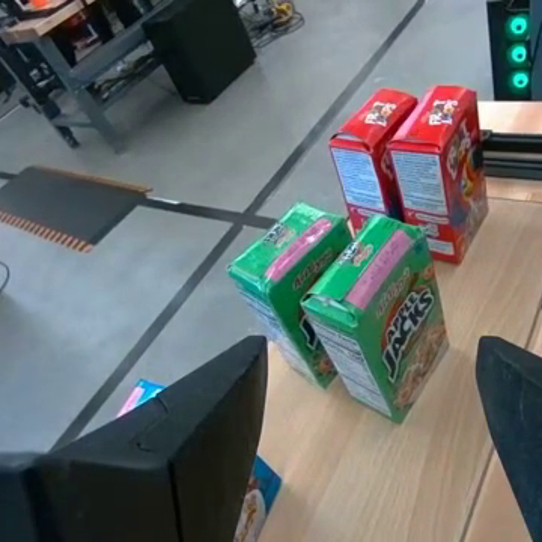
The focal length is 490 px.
To reach the blue cereal box located at <265, 481>, the green box located at <372, 301> would have to move horizontally in the image, toward the left.
the on-screen vertical direction for getting the red box located at <437, 143> to the green box located at <372, 301> is down
Decreasing the gripper's distance from the red box located at <437, 143> requires a lateral move to the right.
